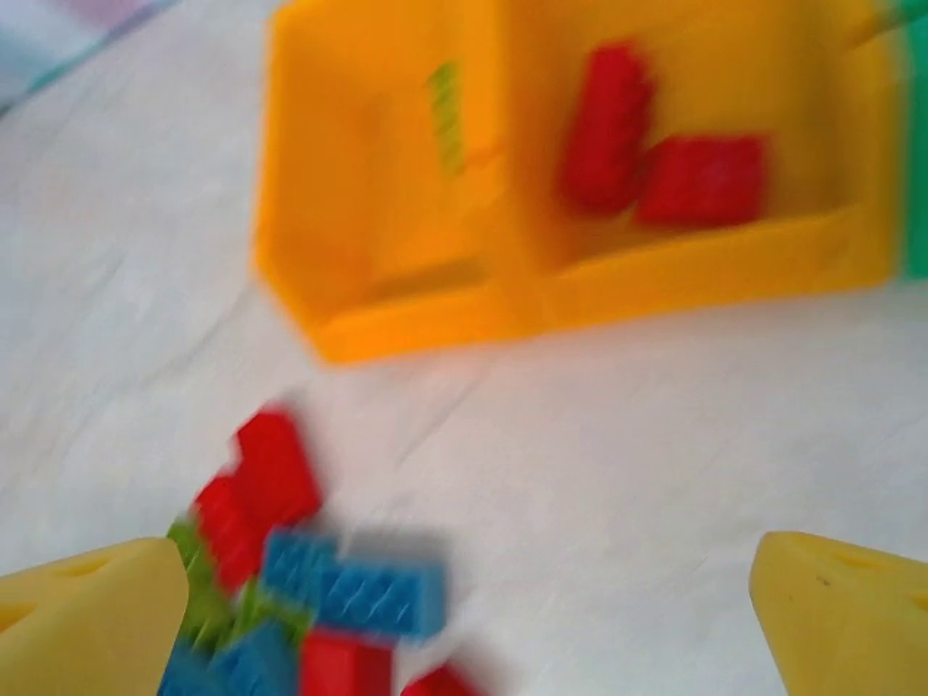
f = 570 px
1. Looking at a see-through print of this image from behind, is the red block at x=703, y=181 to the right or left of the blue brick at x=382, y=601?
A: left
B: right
A
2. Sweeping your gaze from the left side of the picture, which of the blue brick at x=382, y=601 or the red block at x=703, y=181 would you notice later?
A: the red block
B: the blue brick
A
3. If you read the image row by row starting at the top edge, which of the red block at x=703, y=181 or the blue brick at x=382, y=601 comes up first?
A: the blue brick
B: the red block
B
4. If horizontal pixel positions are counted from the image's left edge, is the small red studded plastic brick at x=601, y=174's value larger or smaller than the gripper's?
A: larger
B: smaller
A
